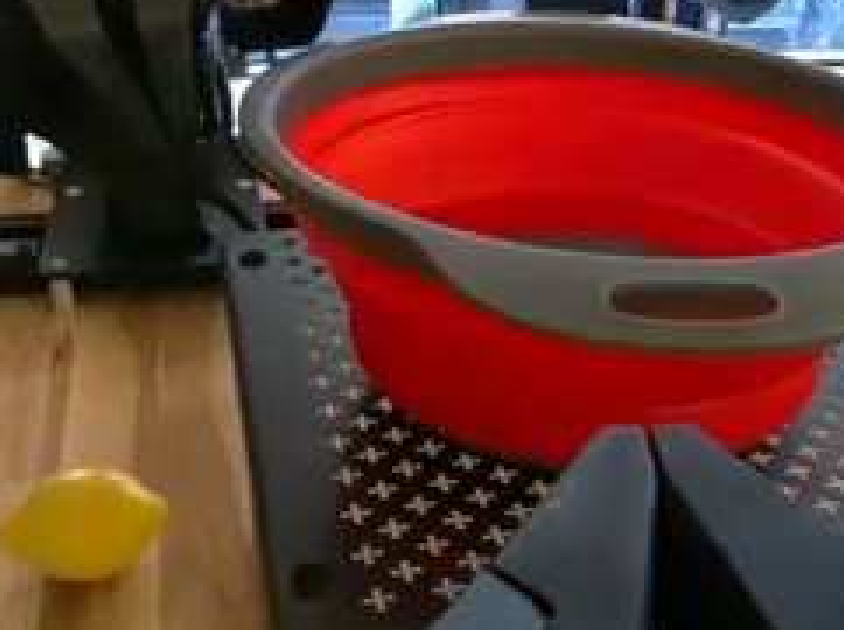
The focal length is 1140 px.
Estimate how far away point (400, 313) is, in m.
0.28
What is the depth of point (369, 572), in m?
0.26
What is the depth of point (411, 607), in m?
0.25
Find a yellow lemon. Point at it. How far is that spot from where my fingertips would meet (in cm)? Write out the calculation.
Where the fingertips would meet: at (665, 467), depth ≈ 10.9 cm
Yellow lemon: at (85, 526), depth ≈ 43.1 cm
Forward = object depth - fingertip depth = 43.1 - 10.9 = 32.2 cm
Right of the fingertips ≈ -18.8 cm
Down from the fingertips ≈ 7.8 cm
Total distance = √(forward² + right² + down²) = √(32.2² + (-18.8)² + 7.8²) = 38.1 cm
